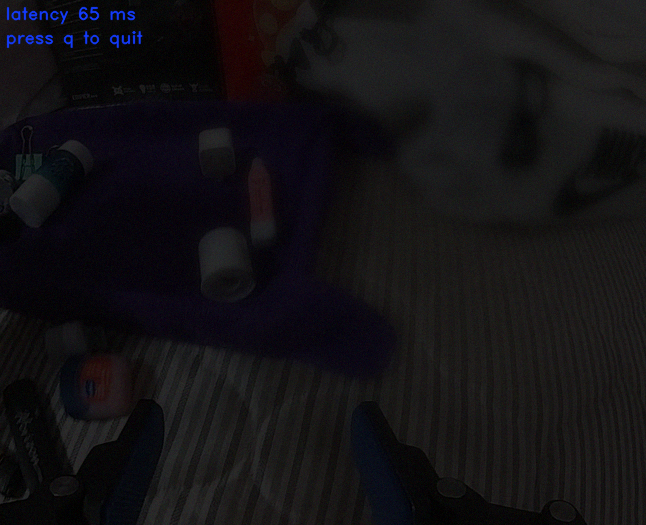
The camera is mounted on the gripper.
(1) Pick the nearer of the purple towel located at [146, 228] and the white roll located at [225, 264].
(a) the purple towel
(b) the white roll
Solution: b
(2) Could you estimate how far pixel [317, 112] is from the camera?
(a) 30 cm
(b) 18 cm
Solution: a
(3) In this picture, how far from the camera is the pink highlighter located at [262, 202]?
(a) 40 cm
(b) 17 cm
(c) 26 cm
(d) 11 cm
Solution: c
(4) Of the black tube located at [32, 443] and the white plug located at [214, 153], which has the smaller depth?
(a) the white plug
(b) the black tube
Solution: b
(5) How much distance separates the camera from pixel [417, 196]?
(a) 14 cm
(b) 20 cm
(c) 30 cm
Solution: c
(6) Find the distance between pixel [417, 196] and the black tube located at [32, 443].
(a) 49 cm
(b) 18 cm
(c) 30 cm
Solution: c
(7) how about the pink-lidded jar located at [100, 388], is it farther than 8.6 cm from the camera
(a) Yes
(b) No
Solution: a
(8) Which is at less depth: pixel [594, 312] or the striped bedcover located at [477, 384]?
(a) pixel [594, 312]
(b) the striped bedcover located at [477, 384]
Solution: b
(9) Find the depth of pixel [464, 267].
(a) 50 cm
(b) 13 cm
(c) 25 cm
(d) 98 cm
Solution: c
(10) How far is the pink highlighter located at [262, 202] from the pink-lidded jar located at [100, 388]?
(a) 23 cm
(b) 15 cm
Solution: b
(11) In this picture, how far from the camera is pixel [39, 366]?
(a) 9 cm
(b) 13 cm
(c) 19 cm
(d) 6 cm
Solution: c
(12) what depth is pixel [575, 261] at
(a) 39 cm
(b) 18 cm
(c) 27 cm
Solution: c
